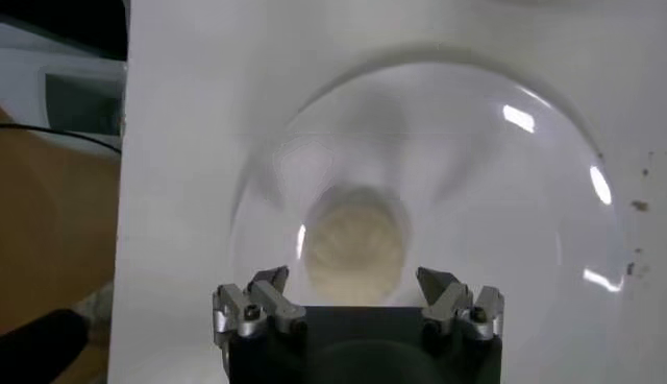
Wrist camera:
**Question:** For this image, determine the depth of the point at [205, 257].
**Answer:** 28.9 cm, roughly.

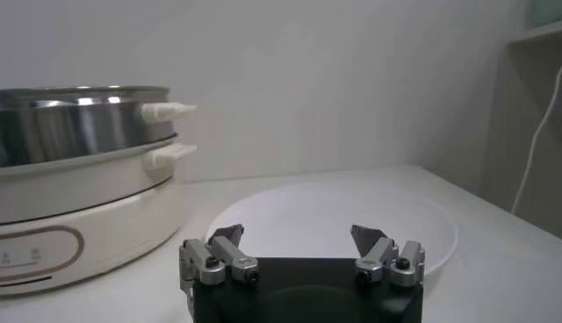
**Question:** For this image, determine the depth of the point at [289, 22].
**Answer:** 65.2 cm, roughly.

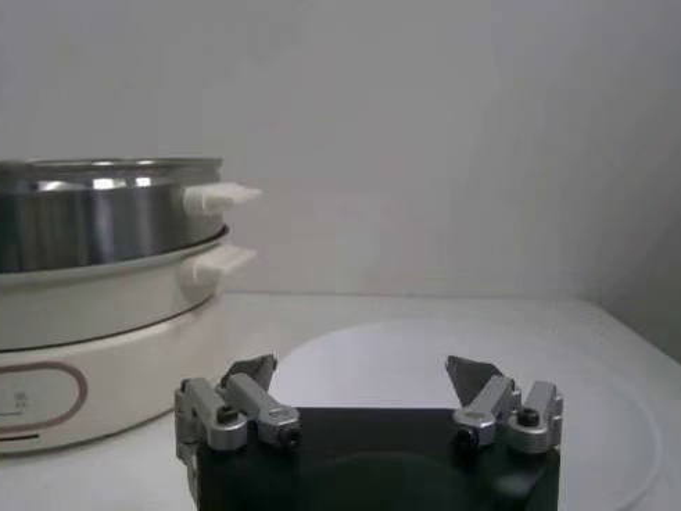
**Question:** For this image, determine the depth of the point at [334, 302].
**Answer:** 71.3 cm, roughly.

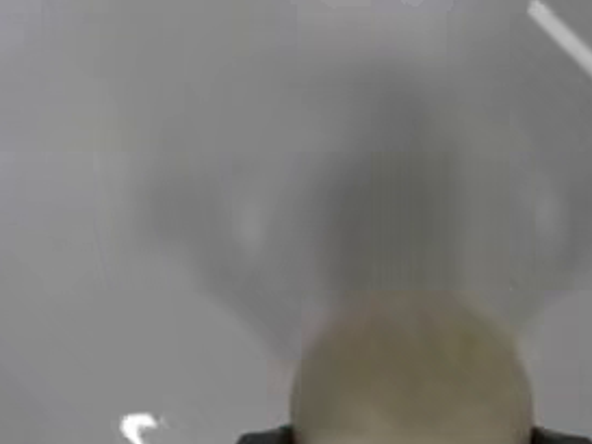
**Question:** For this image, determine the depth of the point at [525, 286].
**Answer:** 28.0 cm, roughly.

